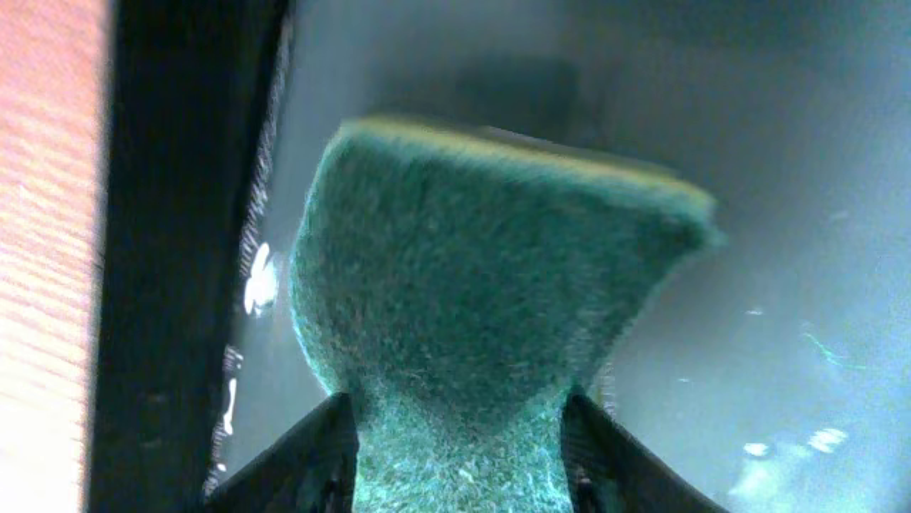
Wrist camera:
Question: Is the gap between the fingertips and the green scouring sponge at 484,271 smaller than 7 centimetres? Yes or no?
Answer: yes

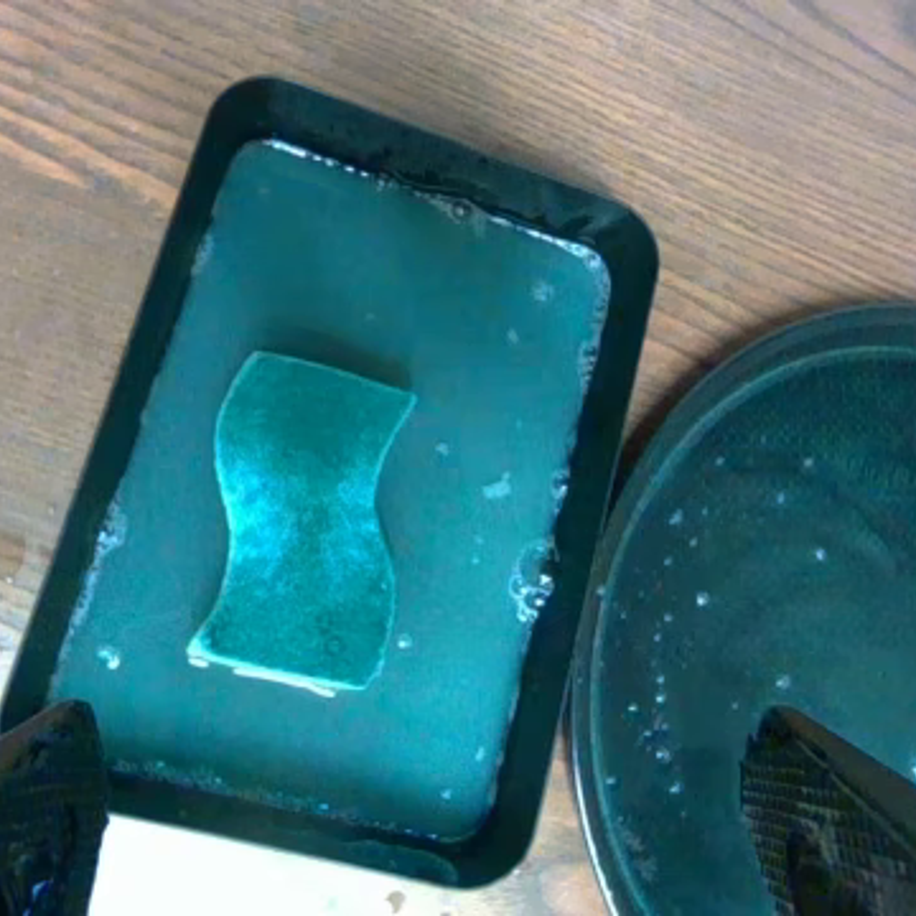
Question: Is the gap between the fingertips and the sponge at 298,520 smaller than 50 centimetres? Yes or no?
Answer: yes

